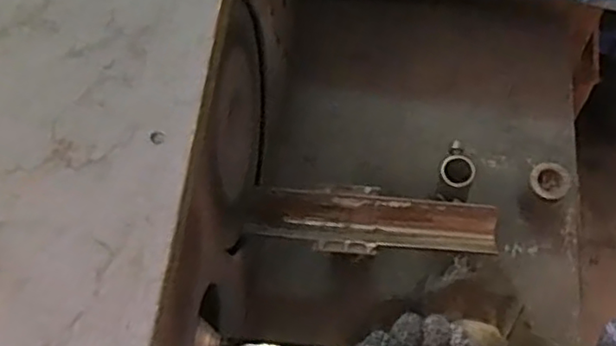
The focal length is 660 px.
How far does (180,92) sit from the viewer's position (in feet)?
1.118

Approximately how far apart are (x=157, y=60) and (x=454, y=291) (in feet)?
0.885

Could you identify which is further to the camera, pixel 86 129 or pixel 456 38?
pixel 456 38

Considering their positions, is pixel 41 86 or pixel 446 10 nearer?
pixel 41 86

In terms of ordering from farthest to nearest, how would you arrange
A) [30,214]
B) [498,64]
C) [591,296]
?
1. [591,296]
2. [498,64]
3. [30,214]

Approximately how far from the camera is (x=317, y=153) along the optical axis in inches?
22.30

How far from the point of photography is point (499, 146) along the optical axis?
0.559m

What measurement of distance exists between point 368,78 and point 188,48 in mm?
283

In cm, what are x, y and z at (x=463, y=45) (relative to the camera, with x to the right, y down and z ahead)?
(14.7, -12.0, 61.6)

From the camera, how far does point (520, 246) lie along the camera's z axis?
52.1 cm

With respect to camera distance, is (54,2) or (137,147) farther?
(54,2)

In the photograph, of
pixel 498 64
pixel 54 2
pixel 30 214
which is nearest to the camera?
pixel 30 214

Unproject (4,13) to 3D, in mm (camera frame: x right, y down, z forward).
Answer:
(-156, -82, 367)

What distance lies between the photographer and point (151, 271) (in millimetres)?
302

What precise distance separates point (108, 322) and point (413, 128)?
13.74 inches

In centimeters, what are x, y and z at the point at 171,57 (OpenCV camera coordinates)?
(-6.9, -5.9, 35.0)

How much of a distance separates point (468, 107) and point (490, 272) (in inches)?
6.08

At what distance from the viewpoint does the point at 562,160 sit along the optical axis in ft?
1.813

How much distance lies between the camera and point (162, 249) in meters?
0.307

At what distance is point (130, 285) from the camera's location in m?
0.299

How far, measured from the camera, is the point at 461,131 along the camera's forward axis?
56.5 cm

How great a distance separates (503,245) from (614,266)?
866 mm

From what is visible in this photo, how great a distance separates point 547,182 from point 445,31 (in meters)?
0.190
